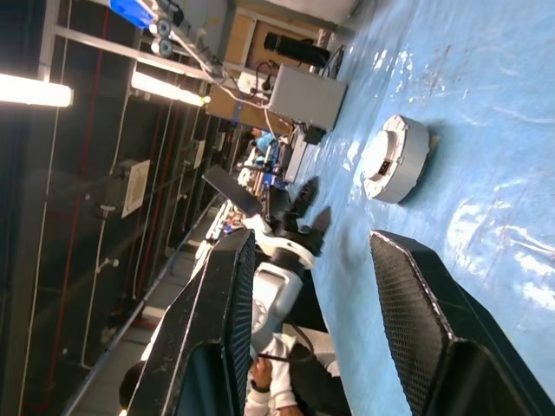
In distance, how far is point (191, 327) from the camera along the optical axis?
0.207 ft

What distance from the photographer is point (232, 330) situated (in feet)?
0.22

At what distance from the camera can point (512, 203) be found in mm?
214

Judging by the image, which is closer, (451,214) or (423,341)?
(423,341)

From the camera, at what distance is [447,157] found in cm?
29.9

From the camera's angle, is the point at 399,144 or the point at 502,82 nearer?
the point at 502,82

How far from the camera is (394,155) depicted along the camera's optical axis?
12.87 inches

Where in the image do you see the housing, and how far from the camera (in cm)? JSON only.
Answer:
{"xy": [395, 159], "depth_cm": 32.3}

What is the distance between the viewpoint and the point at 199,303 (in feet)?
0.22

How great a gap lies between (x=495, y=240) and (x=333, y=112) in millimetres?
706

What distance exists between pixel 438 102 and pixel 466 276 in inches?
7.58

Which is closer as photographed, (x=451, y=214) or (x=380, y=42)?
(x=451, y=214)

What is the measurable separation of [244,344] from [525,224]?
0.20 meters

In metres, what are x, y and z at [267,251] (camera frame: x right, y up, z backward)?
(-0.011, -0.055, -0.473)

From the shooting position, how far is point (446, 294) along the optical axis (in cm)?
6.8

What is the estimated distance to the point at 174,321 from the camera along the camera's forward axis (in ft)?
0.21

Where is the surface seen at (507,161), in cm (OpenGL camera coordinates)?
(15.5, 3.4, -22.8)
